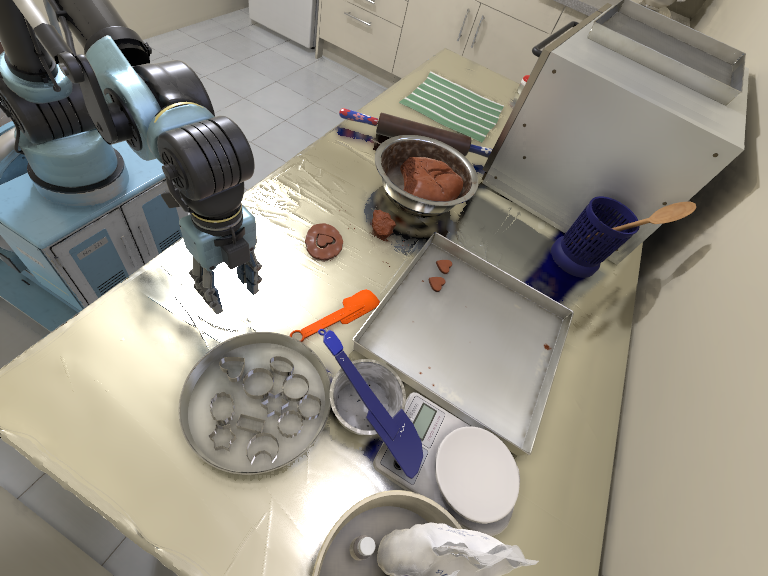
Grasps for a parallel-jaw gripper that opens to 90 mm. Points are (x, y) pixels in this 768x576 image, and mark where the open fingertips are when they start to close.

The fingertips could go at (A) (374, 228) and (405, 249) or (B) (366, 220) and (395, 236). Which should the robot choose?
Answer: B

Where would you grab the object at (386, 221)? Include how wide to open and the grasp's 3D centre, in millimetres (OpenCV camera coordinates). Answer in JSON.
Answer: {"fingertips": [[367, 220], [396, 234]], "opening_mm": 77, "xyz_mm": [-6, -142, 916]}

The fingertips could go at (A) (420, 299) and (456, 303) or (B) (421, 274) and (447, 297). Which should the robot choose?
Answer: B

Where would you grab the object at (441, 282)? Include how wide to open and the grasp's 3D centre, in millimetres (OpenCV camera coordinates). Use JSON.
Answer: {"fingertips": [[422, 278], [446, 291]], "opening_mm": 58, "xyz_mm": [110, -6, 856]}

